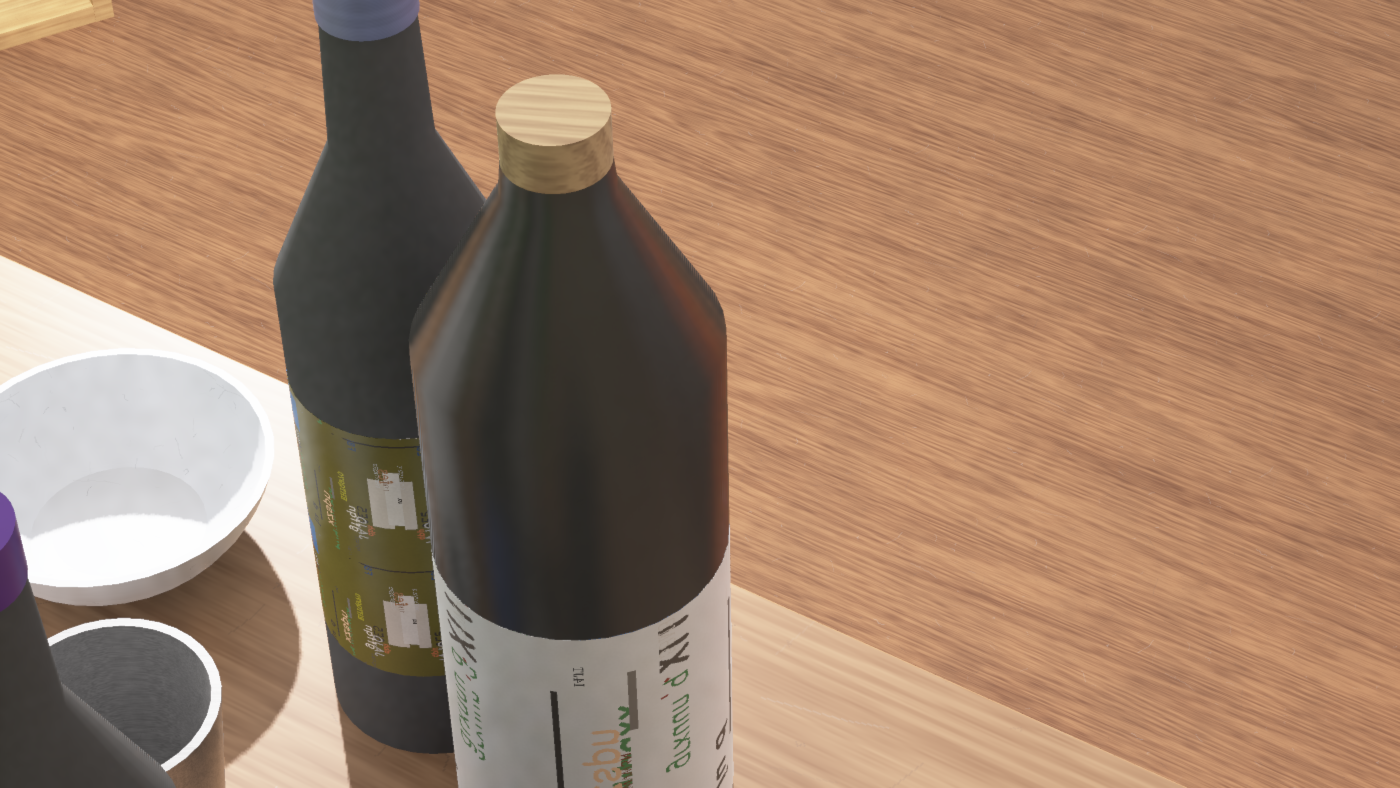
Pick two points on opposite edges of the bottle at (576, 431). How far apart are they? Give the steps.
Real span ≈ 8.5 cm
Edges: (419, 434), (727, 429)
Span in the image = √((727 - 419)² + (434 - 429)²) = 308 px
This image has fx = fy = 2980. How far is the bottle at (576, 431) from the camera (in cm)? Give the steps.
Distance = focal length · real span / span in the image = 2980 · 8.5 / 308 = 82.2 cm
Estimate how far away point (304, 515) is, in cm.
110.2
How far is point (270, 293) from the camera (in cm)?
245.0
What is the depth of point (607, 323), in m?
0.787
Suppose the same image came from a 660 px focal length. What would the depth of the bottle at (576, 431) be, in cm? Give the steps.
Distance = focal length · real span / span in the image = 660 · 8.5 / 308 = 18.2 cm
